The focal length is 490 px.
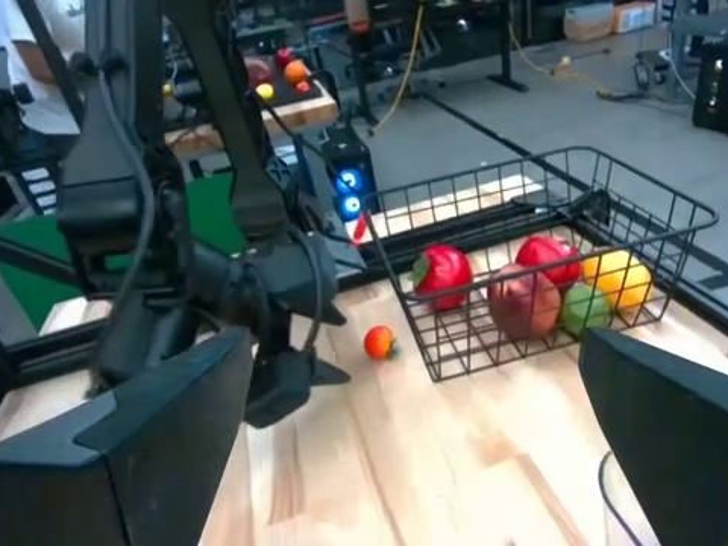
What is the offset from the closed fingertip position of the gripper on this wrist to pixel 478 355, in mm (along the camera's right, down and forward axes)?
(100, 65, 381)

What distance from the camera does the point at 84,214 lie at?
30.9cm

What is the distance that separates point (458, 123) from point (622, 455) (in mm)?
3840

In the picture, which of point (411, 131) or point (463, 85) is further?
point (463, 85)

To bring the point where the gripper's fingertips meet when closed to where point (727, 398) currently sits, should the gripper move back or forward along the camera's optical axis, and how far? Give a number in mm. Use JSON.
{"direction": "back", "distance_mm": 37}

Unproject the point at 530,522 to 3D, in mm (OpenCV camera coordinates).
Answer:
(117, 175, 342)

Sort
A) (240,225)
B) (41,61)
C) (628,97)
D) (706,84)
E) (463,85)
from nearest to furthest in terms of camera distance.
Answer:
(240,225) < (41,61) < (706,84) < (628,97) < (463,85)

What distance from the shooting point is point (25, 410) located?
0.55 meters

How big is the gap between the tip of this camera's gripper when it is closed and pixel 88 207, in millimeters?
278

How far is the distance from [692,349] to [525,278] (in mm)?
166

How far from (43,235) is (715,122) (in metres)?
3.32

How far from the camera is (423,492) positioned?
0.38 meters

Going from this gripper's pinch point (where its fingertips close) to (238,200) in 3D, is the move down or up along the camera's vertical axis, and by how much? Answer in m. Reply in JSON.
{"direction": "up", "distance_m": 0.095}

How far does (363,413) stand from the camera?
45.7 centimetres

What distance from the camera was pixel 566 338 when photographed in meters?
0.48

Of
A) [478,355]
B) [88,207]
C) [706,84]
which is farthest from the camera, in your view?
[706,84]

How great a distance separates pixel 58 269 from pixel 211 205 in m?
0.96

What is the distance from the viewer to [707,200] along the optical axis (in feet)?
7.10

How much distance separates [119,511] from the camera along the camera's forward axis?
0.06m

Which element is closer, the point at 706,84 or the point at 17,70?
the point at 17,70

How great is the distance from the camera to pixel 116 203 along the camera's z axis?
30.4cm

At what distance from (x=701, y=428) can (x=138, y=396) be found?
0.09m

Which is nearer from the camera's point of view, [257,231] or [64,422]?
[64,422]

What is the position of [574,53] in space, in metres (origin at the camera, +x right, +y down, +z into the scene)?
(1.979, -2.065, 4.526)

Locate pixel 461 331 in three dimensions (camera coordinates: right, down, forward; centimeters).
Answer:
(10.4, 6.2, 52.2)

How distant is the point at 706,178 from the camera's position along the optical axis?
2.34 m

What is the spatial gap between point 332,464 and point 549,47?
538.7cm
